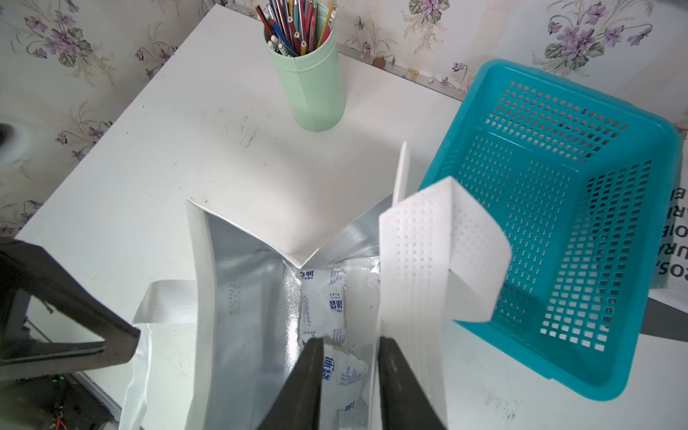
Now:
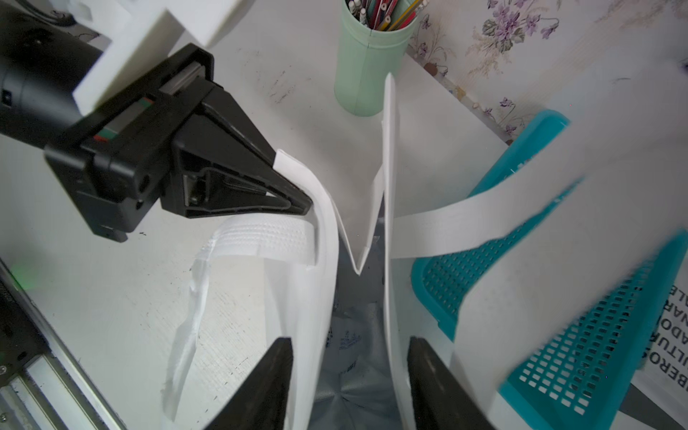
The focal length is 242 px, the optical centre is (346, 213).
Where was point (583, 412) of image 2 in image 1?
[603, 348]
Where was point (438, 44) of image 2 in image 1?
[377, 38]
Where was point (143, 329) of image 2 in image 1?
[181, 379]
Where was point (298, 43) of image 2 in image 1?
[253, 88]
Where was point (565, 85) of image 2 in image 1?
[504, 29]
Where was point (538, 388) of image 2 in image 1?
[558, 336]
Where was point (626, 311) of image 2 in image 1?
[630, 230]
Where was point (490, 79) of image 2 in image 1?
[435, 51]
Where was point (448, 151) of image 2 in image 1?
[413, 132]
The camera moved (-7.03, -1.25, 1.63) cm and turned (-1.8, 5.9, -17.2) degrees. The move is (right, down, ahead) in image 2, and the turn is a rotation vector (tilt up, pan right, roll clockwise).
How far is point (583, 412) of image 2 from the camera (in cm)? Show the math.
Match in image 1: (603, 348)
Lens distortion: small, but non-square pixels can throw off triangulation
Depth by eye ≈ 27.2 cm
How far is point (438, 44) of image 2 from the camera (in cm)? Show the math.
Match in image 1: (377, 38)
Lens distortion: small, but non-square pixels can throw off triangulation
Depth by eye ≈ 48.7 cm
